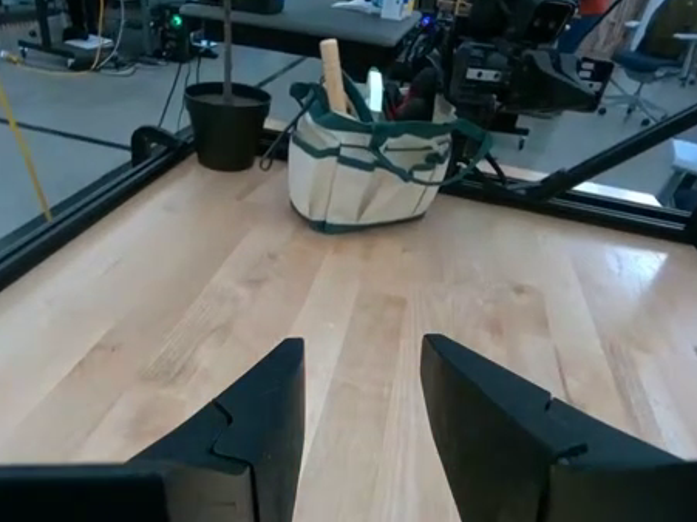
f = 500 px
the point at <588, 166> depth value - 0.687 meters
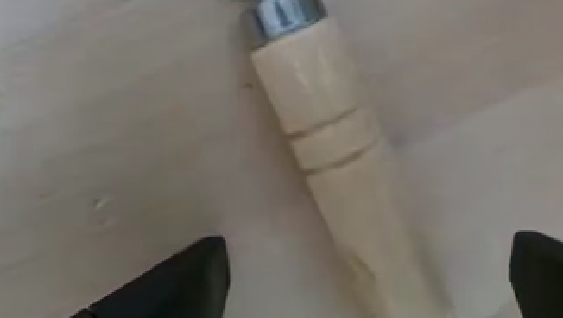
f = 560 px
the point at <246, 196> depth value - 0.100 meters
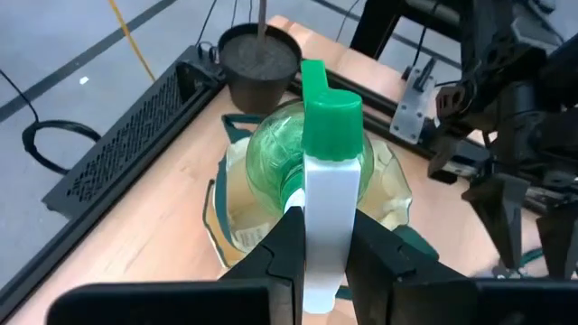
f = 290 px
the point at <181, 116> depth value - 0.430 meters
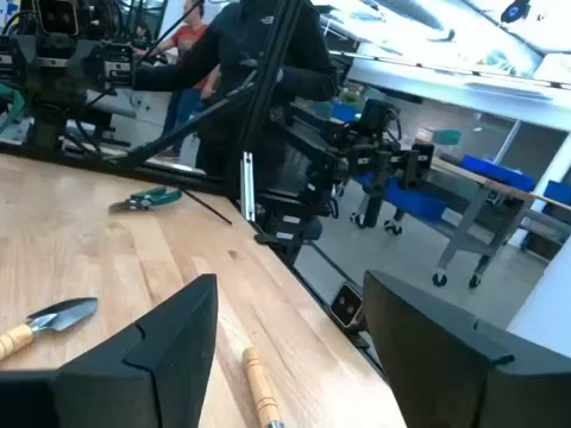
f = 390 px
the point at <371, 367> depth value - 0.431 meters
